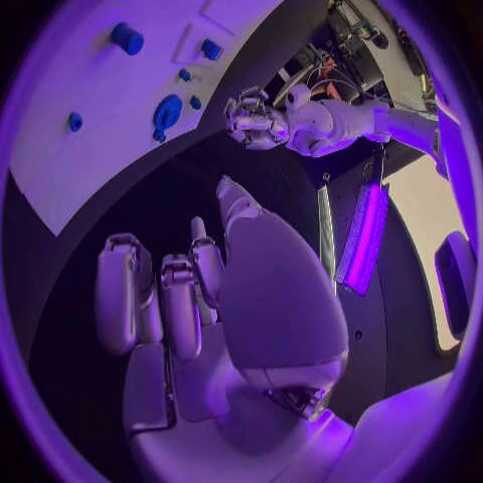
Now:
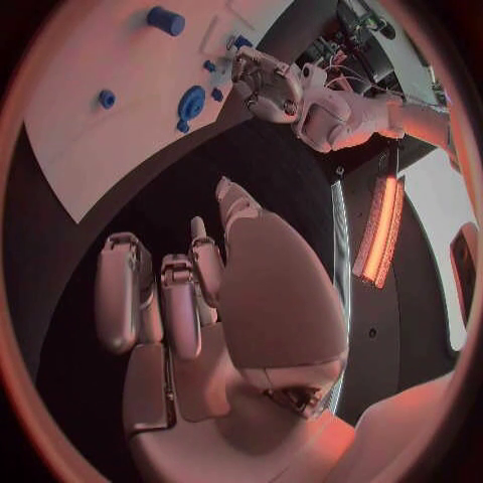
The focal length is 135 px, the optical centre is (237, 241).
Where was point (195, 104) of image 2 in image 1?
[171, 113]
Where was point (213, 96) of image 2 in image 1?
[191, 103]
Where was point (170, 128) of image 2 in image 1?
[146, 138]
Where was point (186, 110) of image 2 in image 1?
[162, 119]
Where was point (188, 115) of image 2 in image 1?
[164, 124]
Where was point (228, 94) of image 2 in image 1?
[208, 102]
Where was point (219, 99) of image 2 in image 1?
[197, 106]
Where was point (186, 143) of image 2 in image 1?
[164, 152]
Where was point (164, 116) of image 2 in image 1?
[138, 127]
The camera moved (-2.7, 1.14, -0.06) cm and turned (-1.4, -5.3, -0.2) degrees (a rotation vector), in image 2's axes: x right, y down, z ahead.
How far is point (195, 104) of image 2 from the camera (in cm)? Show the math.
Match in image 1: (171, 113)
Lens distortion: too large to triangulate
Depth by eye ≈ 18.8 cm
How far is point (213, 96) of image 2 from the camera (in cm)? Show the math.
Match in image 1: (191, 103)
Lens distortion: too large to triangulate
Depth by eye ≈ 22.6 cm
